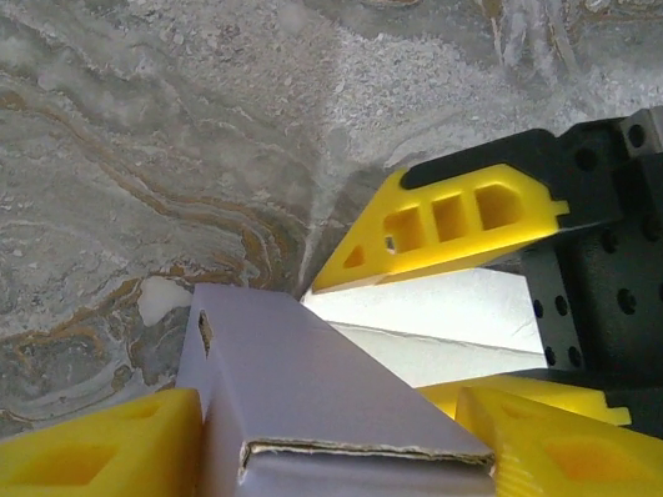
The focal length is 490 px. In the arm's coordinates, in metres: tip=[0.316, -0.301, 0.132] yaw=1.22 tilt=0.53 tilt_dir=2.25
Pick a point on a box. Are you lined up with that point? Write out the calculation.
Box: pixel (327, 382)
Where the gripper would land: (327, 417)
Error right in the picture ≈ -0.001 m
Error up in the picture ≈ 0.007 m
Picture right, in the arm's axes = (cos(yaw), sin(yaw)) = (cos(1.22), sin(1.22)) = (0.344, 0.939)
Picture up, in the arm's axes = (-sin(yaw), cos(yaw)) = (-0.939, 0.344)
Move = error right * picture right + error up * picture up = -0.001 * (0.344, 0.939) + 0.007 * (-0.939, 0.344) = (-0.007, 0.001) m
Target = tip + move = (0.316, -0.301) + (-0.007, 0.001) = (0.309, -0.300) m
Length of the move = sqrt((-0.007)^2 + 0.001^2) = 0.007 m
Lined up (within 0.02 m)? 0.007 < 0.02, so yes
